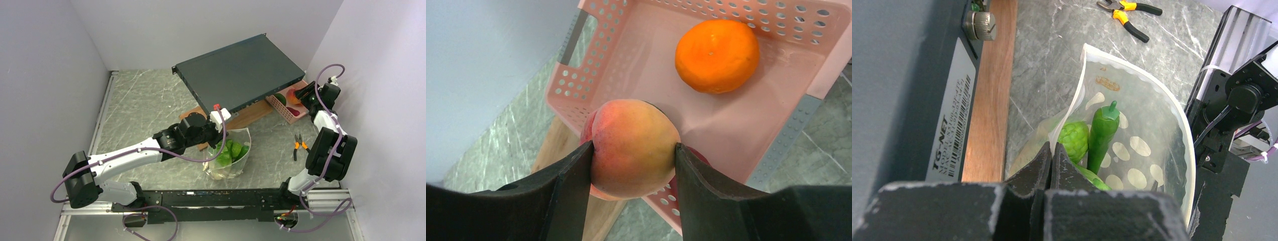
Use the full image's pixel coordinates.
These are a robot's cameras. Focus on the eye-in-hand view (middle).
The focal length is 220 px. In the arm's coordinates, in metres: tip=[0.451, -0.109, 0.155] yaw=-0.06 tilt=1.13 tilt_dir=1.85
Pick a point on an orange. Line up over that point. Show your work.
Orange: at (717, 55)
Where the gripper would land: (634, 146)
Gap right in the image: about 0.036 m
Gap up in the image: about 0.090 m
Image right, in the arm's axes = (cos(yaw), sin(yaw)) = (cos(-0.06), sin(-0.06)) = (0.998, -0.060)
Image up, in the arm's axes = (-sin(yaw), cos(yaw)) = (0.060, 0.998)
Move = gap right * image right + gap up * image up = 0.036 * (0.998, -0.060) + 0.090 * (0.060, 0.998) = (0.041, 0.088) m
Goal = tip + move = (0.451, -0.109) + (0.041, 0.088) = (0.492, -0.021) m
Length of the move = sqrt(0.041^2 + 0.088^2) = 0.097 m
Lined up before moving (within 0.02 m)? 0.097 >= 0.02, so no
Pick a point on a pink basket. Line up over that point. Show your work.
Pink basket: at (627, 50)
Where the gripper would land: (634, 146)
Gap right in the image: about -0.119 m
Gap up in the image: about 0.158 m
Image right, in the arm's axes = (cos(yaw), sin(yaw)) = (cos(-0.06), sin(-0.06)) = (0.998, -0.060)
Image up, in the arm's axes = (-sin(yaw), cos(yaw)) = (0.060, 0.998)
Move = gap right * image right + gap up * image up = -0.119 * (0.998, -0.060) + 0.158 * (0.060, 0.998) = (-0.109, 0.165) m
Goal = tip + move = (0.451, -0.109) + (-0.109, 0.165) = (0.342, 0.056) m
Length of the move = sqrt((-0.109)^2 + 0.165^2) = 0.198 m
Lined up before moving (within 0.02 m)? 0.198 >= 0.02, so no
